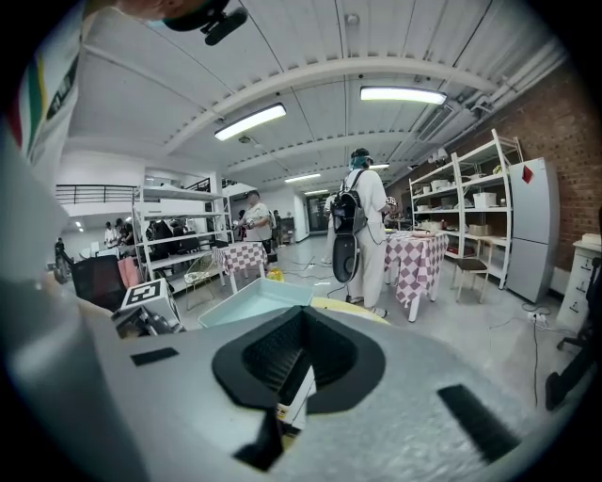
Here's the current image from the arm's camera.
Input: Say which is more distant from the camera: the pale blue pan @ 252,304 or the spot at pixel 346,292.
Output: the spot at pixel 346,292
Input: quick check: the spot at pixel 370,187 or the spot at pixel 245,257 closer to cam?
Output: the spot at pixel 370,187
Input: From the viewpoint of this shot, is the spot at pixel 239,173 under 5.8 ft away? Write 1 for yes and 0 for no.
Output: 0
